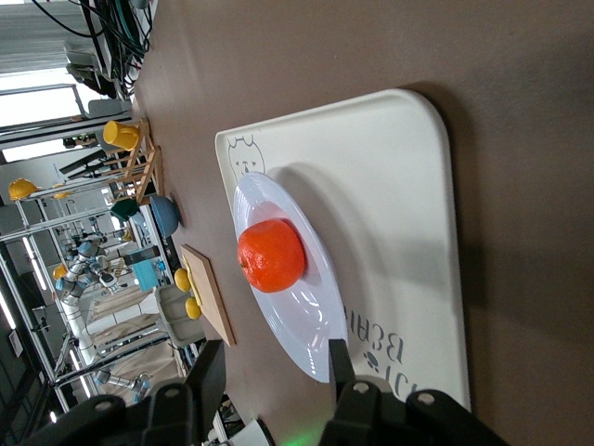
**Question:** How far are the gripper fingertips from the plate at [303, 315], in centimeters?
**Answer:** 27.0 centimeters

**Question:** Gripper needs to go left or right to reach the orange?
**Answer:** left

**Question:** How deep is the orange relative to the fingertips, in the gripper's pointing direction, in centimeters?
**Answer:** 18.0 centimeters

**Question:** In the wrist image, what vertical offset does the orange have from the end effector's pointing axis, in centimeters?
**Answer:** up 0.9 centimeters

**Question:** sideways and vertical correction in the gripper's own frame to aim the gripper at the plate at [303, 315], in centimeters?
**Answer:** right 1.9 centimeters, down 7.9 centimeters

